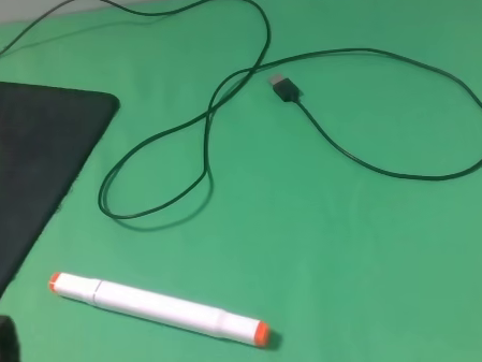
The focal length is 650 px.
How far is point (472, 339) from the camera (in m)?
0.385
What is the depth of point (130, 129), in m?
0.561
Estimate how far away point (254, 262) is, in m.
0.445
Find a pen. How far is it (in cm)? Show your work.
Pixel: (157, 308)
Opposite edges: (48, 281), (270, 336)
Size in pixels = sqrt((270 - 48)^2 + (336 - 281)^2) = 229 px
True size: about 15.5 cm
Depth = focal length * true size / size in pixels = 650 * 15.5 / 229 = 44.0 cm
